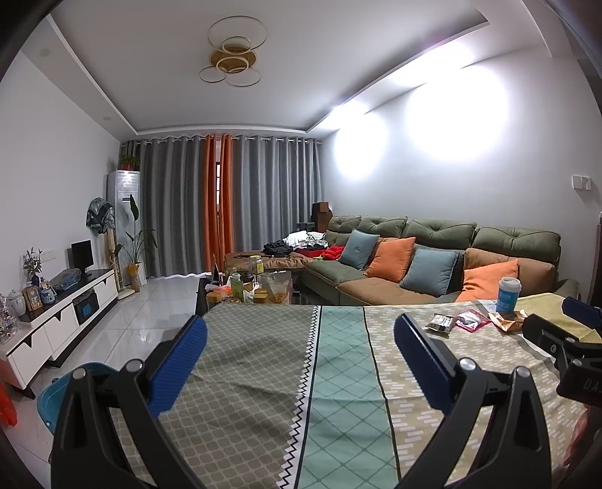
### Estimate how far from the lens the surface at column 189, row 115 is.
250.9 cm from the camera.

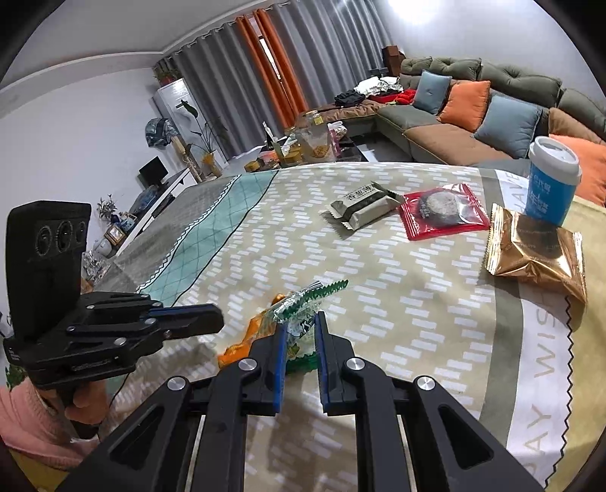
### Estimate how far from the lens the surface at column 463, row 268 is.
13.7 cm from the camera.

